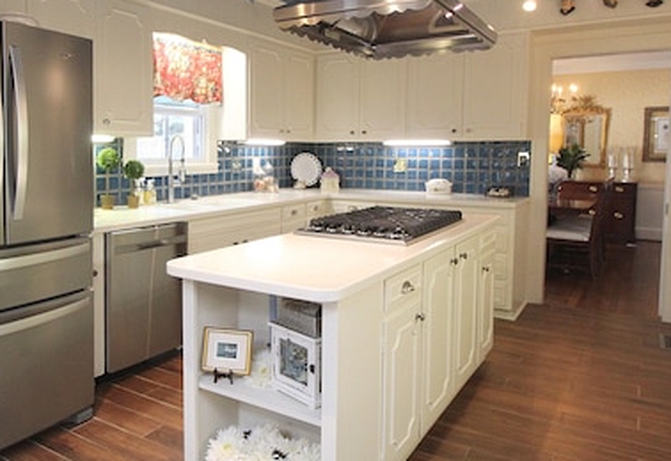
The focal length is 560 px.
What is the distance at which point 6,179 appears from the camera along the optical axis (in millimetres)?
2152

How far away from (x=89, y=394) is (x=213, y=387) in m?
1.01

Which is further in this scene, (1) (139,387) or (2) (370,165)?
(2) (370,165)

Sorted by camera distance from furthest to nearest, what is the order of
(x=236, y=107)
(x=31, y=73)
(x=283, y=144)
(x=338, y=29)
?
(x=283, y=144) > (x=236, y=107) > (x=338, y=29) > (x=31, y=73)

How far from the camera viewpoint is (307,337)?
1845 mm

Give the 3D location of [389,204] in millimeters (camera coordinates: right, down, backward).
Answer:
(430, -219, -4685)

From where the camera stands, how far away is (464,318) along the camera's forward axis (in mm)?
2895

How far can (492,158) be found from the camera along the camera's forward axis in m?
5.03

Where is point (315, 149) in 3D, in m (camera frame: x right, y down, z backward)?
(-0.22, -0.84, -5.77)

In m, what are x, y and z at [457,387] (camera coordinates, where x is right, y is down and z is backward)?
(0.58, 0.75, -2.85)

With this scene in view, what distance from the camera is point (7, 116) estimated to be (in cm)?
215

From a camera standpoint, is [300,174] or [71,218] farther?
[300,174]

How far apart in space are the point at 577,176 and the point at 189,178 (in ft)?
21.7

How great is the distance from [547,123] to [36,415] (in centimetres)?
422

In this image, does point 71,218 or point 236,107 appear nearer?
point 71,218

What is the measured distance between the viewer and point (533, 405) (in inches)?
122

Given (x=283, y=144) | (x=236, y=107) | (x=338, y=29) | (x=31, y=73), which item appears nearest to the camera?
(x=31, y=73)

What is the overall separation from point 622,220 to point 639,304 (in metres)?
3.52

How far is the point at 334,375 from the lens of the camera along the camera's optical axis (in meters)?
1.73

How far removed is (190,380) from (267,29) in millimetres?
3477

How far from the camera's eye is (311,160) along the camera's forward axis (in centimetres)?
561

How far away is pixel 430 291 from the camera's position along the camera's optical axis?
2.37 metres

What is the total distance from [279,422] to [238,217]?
1.91 m
